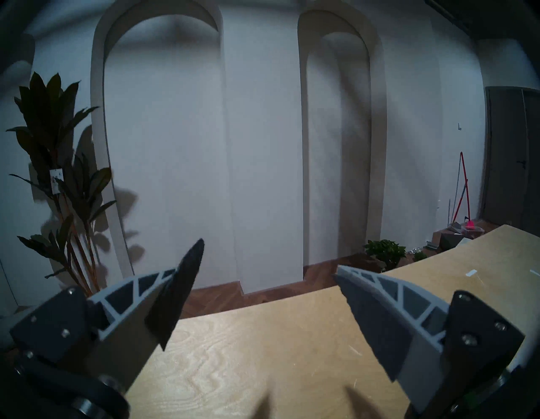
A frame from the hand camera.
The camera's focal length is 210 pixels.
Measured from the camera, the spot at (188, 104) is 51.2 inches away.
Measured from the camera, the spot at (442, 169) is 86.6 inches away.
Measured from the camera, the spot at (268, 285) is 62.4 inches away.
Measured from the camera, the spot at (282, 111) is 51.8 inches away.
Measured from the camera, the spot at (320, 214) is 70.7 inches away.
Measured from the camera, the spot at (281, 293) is 59.9 inches away.
